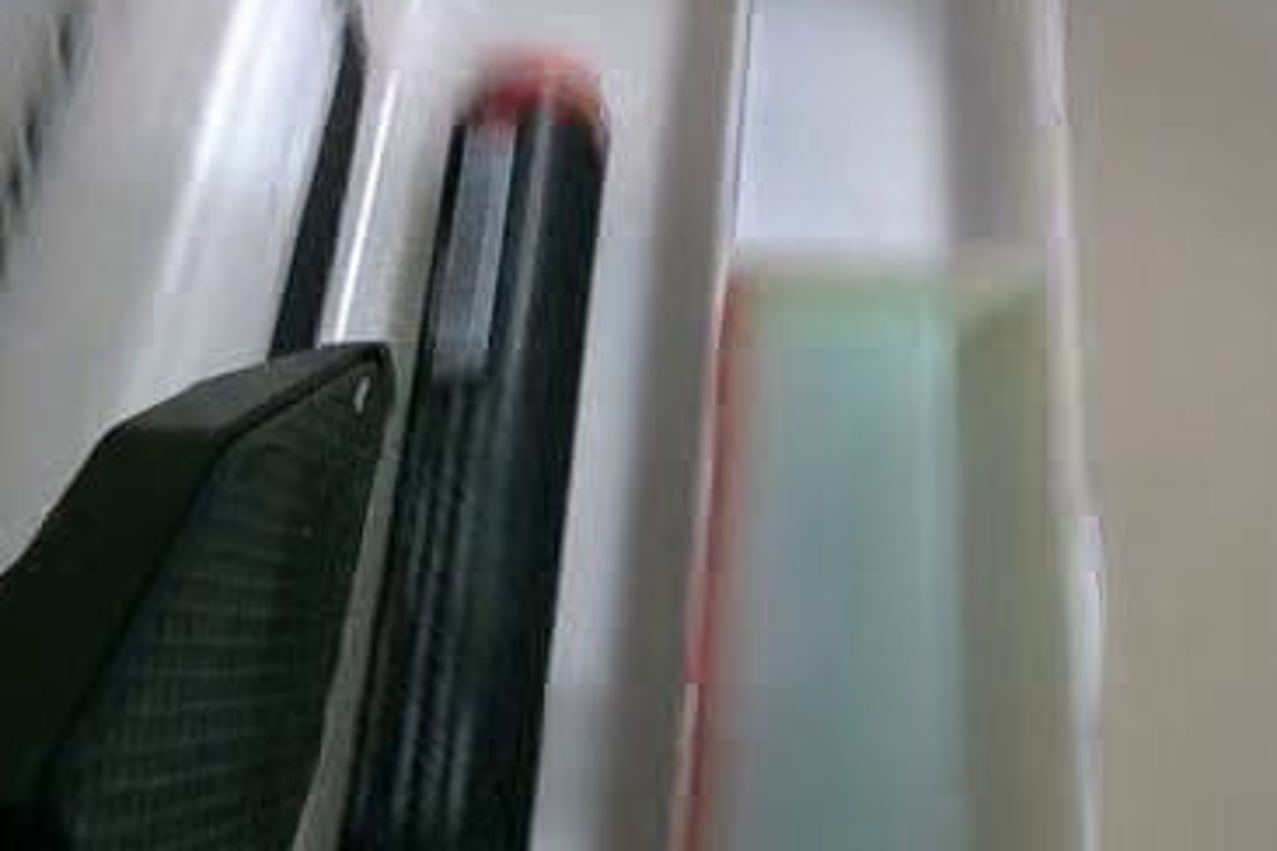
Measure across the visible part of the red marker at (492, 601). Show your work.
True span ≈ 1.6 cm
Edges: (384, 589), (554, 608)
Apparent span = √((554 - 384)² + (608 - 589)²) = 171 px
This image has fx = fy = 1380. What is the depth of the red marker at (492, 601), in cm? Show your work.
Distance = focal length · true span / apparent span = 1380 · 1.6 / 171 = 12.9 cm
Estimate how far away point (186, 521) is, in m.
0.069
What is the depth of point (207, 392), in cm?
8.5
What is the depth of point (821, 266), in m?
0.154
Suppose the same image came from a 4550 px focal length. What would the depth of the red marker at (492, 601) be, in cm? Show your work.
Distance = focal length · true span / apparent span = 4550 · 1.6 / 171 = 42.6 cm
